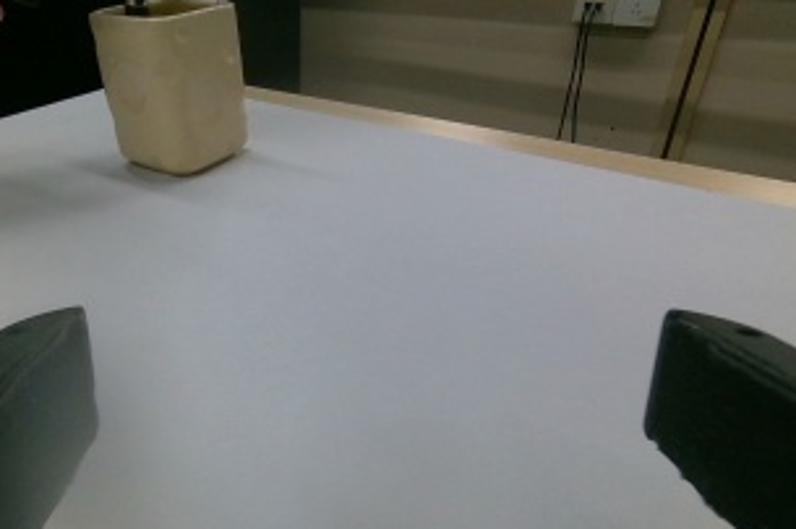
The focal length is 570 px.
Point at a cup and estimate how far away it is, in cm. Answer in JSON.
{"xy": [165, 50], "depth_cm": 36.4}
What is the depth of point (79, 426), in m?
0.085
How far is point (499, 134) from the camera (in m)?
0.527
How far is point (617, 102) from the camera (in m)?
1.327
